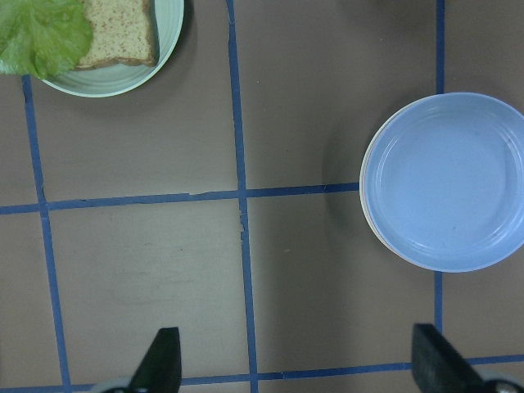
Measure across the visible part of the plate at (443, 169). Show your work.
True size ≈ 20.4 cm
Edge pixels: (442, 94), (442, 270)
Apparent size = 270 - 94 = 176 px
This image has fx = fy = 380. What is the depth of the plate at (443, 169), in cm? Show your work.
Distance = focal length · true size / apparent size = 380 · 20.4 / 176 = 44.0 cm
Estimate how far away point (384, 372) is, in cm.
49.8
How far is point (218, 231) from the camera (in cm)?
46.9
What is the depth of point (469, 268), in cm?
44.9
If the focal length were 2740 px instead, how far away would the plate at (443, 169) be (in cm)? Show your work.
Distance = focal length · true size / apparent size = 2740 · 20.4 / 176 = 317.6 cm
